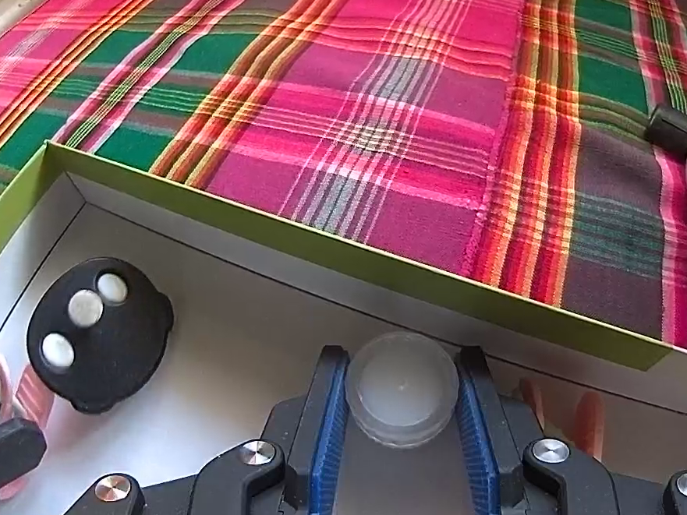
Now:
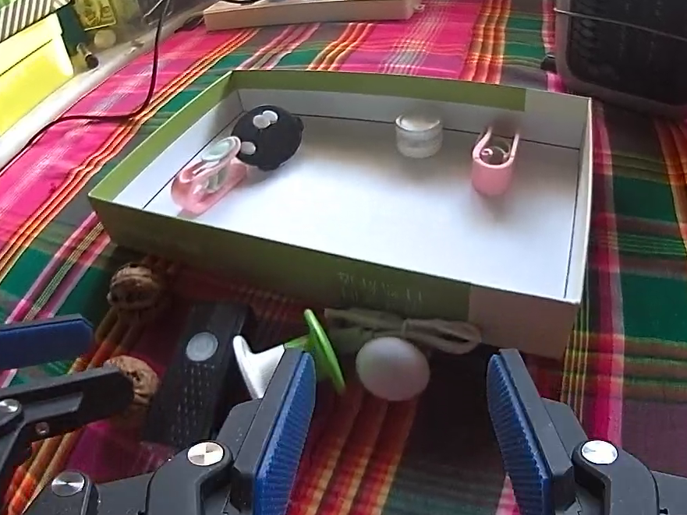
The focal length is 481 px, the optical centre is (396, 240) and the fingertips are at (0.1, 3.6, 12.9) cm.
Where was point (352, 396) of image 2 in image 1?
out of view
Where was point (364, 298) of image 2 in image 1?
out of view
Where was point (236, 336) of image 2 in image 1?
out of view
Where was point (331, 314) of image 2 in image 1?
out of view
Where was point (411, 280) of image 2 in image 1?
out of view
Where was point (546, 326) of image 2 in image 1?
out of view
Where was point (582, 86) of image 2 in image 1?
out of view
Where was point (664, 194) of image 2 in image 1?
out of view
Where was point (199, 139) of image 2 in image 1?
[9, 288]
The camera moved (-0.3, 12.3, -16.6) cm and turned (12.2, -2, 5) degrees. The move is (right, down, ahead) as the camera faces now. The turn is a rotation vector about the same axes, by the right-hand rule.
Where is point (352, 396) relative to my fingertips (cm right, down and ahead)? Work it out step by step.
In image 1: out of view, so can't triangulate
Estimated depth ≈ 17.1 cm
Right of the camera ≈ -1.7 cm
Down from the camera ≈ 5.8 cm
Offset = (right, down, depth) − fingertips = (-1.7, 5.8, 17.1) − (0.1, 3.6, 12.9) = (-1.8, 2.2, 4.2) cm
Between the fingers? no
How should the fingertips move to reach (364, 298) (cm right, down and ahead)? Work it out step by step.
In image 1: out of view, so can't triangulate
Estimated depth ≈ 18.3 cm
Right of the camera = (x − centre x) × depth / focal length = (364 − 396) × 18.3 / 481 = -1.2 cm
Down from the camera = (y − centre y) × depth / focal length = (298 − 240) × 18.3 / 481 = 2.2 cm
Offset = (right, down, depth) − fingertips = (-1.2, 2.2, 18.3) − (0.1, 3.6, 12.9) = (-1.3, -1.4, 5.4) cm
Between the fingers? no
